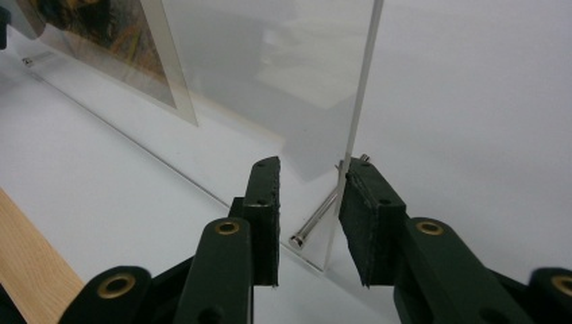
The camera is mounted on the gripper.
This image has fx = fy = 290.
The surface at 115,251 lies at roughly 16.4 cm from the camera.
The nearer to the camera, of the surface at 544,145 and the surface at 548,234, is the surface at 548,234.
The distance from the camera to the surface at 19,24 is 25.9 cm.
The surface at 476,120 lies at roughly 17.6 cm from the camera.
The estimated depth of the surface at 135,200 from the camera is 17.9 cm.
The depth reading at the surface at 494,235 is 13.7 cm.
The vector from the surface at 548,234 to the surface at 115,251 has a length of 22.0 cm.
